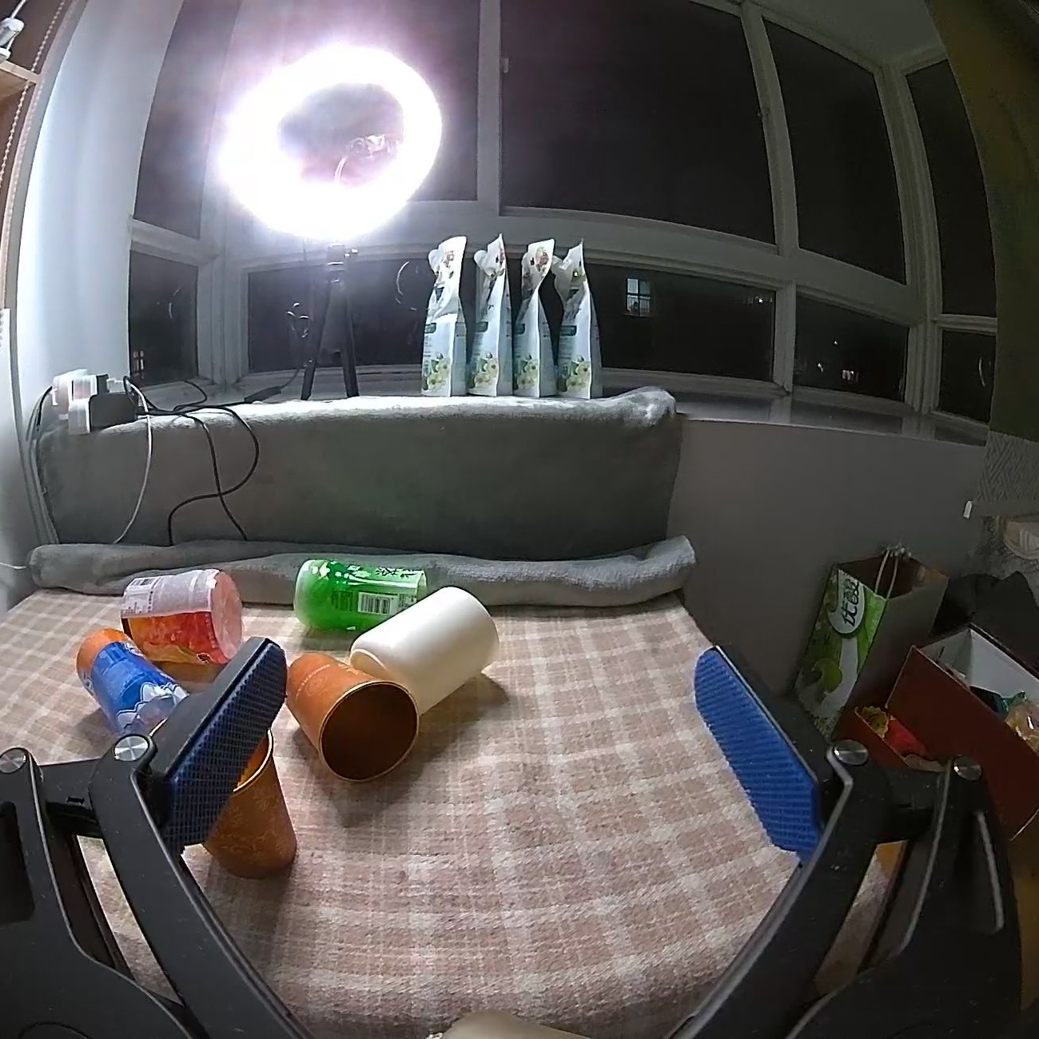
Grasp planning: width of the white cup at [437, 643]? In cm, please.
around 6.9 cm
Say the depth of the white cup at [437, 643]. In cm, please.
around 33.6 cm
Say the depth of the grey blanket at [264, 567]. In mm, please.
around 485 mm
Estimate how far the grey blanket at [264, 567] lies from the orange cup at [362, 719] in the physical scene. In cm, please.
around 24.0 cm
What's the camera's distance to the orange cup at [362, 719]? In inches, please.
around 12.4 in
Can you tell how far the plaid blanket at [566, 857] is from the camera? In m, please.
around 0.220 m
